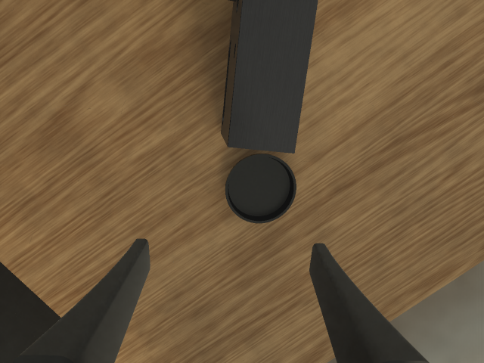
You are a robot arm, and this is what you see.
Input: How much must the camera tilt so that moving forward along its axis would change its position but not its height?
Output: Approximately 74°
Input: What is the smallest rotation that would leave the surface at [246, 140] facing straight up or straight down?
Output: Approximately 0°
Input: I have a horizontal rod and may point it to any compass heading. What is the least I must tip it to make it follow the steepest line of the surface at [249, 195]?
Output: Approximately 0°
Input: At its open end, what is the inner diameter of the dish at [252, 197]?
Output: Approximately 9.7 centimetres
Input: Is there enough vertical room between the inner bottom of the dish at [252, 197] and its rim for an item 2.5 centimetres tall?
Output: No
